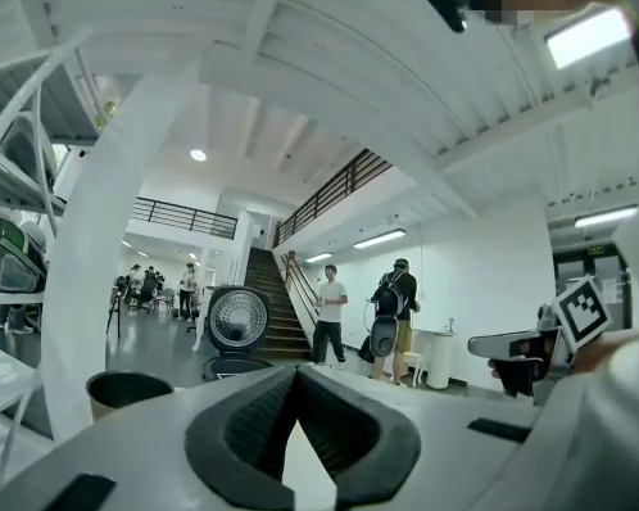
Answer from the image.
### Seen from the camera, which is farther off, pixel (144, 362) or the pot at pixel (128, 392)?
pixel (144, 362)

### Seen from the camera, which is farther off, pixel (313, 360) or pixel (187, 417)?
pixel (313, 360)

### Seen from the camera, which is farther off, pixel (189, 111) or pixel (461, 308)?
pixel (189, 111)

### Checking: how far is pixel (445, 343) from my camera right now? Use metres. Just the number.
2.28

### I'd like the distance from the camera to pixel (200, 316). Use metres. Just the number.
2.44

